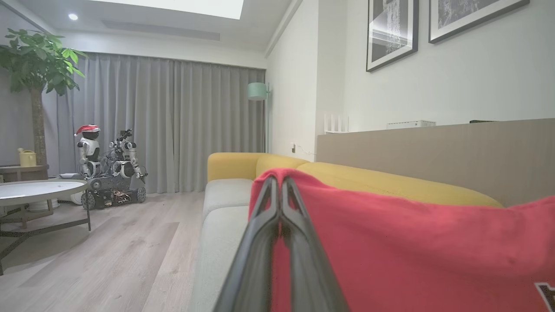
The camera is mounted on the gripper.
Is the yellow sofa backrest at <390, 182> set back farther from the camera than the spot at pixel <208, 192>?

no

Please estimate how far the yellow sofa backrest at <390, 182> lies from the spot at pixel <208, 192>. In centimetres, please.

Estimated: 168.9 cm.

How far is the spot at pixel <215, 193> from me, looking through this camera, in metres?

Approximately 1.878 m.

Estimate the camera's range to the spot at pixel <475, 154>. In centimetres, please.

Around 71.5 cm.

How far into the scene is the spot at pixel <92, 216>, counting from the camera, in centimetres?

I'd estimate 219.1 cm.

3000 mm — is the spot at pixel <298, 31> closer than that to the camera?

yes

